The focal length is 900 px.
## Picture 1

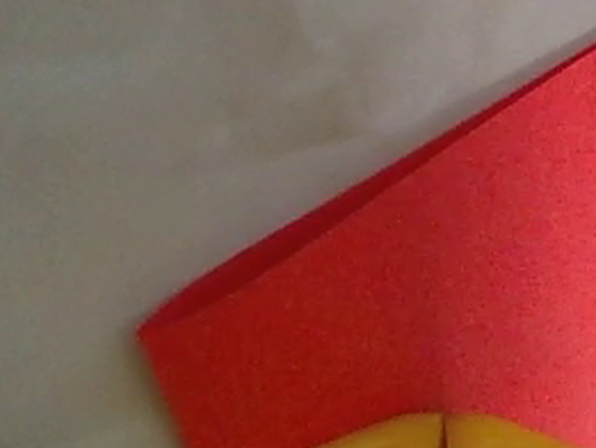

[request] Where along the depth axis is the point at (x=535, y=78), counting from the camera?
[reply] 87 millimeters
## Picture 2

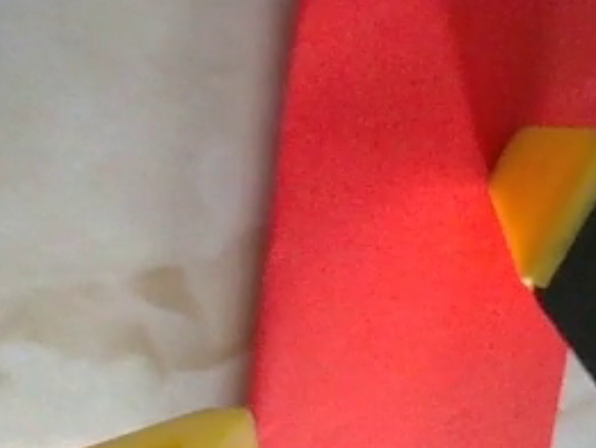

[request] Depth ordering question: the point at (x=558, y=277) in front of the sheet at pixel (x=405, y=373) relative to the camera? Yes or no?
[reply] yes
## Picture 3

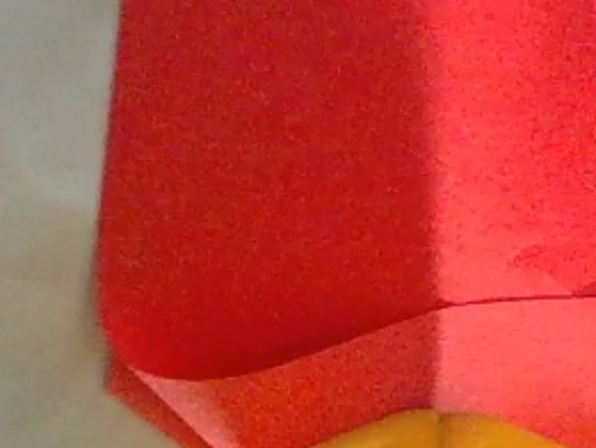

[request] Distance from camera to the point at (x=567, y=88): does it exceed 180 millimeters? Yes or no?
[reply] no
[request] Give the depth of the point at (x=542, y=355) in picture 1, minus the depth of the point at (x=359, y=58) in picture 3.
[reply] 30 millimeters
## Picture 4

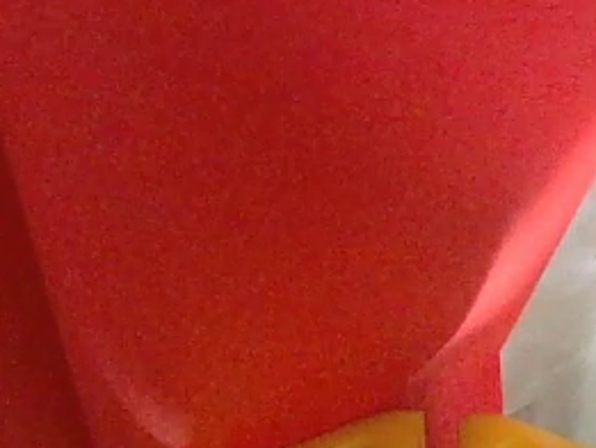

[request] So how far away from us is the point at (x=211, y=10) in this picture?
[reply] 66 millimeters
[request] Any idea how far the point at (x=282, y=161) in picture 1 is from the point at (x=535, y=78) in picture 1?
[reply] 29 millimeters
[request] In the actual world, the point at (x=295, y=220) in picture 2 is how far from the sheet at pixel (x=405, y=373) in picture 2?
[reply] 47 millimeters
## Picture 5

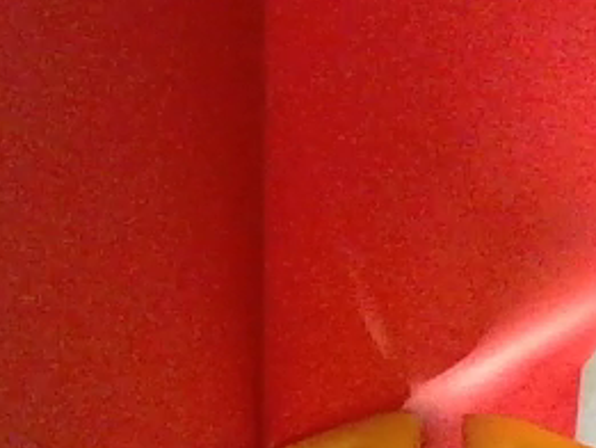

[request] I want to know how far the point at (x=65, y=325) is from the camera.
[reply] 66 millimeters
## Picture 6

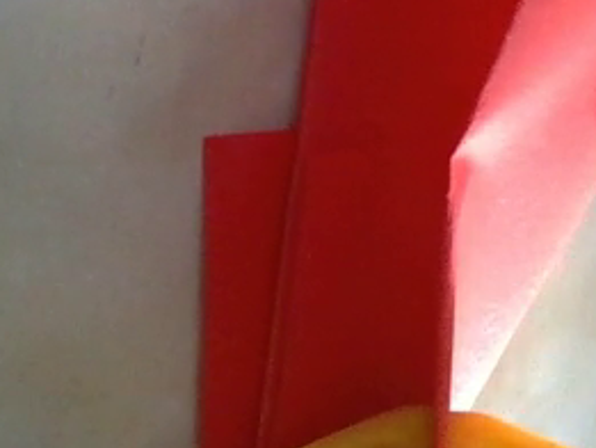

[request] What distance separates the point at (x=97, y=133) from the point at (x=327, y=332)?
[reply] 28 millimeters
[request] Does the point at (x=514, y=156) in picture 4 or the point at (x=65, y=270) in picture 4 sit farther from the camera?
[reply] the point at (x=514, y=156) in picture 4
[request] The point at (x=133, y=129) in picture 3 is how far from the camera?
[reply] 64 millimeters
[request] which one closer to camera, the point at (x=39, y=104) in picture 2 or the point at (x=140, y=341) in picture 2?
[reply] the point at (x=39, y=104) in picture 2
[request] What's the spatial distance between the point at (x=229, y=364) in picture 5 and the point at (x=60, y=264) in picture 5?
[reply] 19 millimeters
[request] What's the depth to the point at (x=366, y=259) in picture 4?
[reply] 84 millimeters
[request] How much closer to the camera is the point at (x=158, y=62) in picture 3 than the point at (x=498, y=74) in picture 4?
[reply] 27 millimeters
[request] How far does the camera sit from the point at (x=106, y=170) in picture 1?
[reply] 66 millimeters
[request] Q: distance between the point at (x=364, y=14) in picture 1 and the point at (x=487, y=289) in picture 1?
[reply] 33 millimeters
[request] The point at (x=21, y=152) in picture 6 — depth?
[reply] 68 millimeters
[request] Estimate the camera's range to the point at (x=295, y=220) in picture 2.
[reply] 165 millimeters
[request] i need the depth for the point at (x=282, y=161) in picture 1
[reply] 74 millimeters
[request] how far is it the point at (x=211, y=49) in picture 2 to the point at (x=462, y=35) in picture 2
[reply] 53 millimeters
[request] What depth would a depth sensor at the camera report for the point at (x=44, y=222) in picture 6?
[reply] 71 millimeters
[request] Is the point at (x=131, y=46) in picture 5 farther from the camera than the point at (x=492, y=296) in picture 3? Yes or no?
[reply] no
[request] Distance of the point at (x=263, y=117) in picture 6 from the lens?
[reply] 82 millimeters
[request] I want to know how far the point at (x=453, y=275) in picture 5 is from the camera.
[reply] 92 millimeters
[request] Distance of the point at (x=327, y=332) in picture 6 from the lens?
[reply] 84 millimeters
